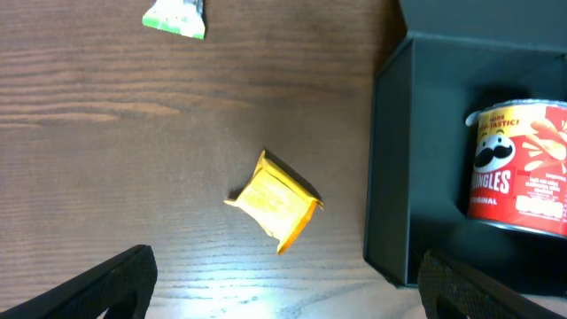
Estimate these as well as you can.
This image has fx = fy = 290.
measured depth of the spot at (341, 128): 28.6 cm
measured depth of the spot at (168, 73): 28.8 cm
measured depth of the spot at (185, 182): 27.7 cm
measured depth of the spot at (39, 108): 28.2 cm
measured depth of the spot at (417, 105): 29.0 cm
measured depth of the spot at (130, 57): 28.9 cm
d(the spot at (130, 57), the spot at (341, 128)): 22.5 cm
